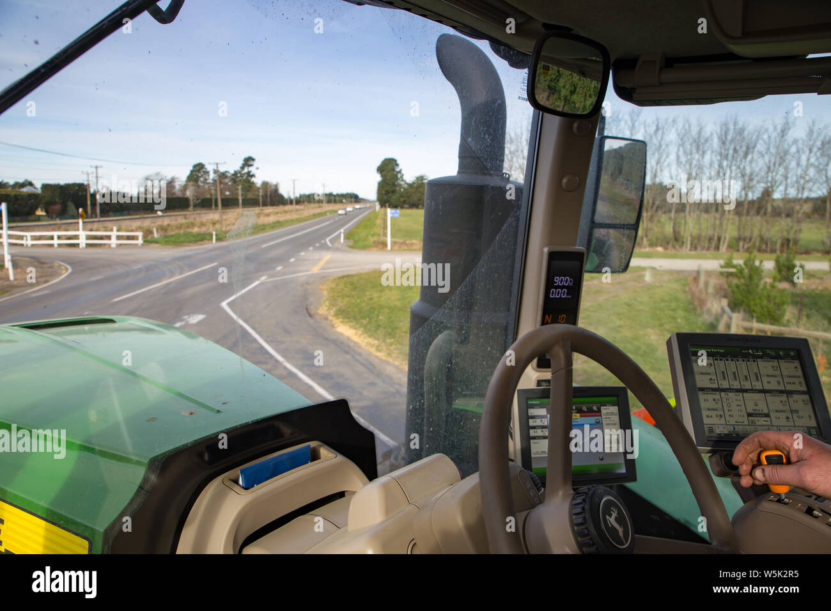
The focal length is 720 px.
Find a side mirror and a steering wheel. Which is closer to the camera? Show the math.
Side mirror: at (615, 204), depth ≈ 191.8 cm
Steering wheel: at (559, 481), depth ≈ 97.9 cm
Depths: 97.9 < 191.8
Answer: steering wheel
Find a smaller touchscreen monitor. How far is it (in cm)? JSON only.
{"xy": [587, 434], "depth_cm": 156.9}
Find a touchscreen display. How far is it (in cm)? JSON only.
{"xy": [752, 392], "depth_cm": 149.1}
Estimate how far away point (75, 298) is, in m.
1.245
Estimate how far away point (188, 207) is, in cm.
125.7
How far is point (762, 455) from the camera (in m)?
1.277
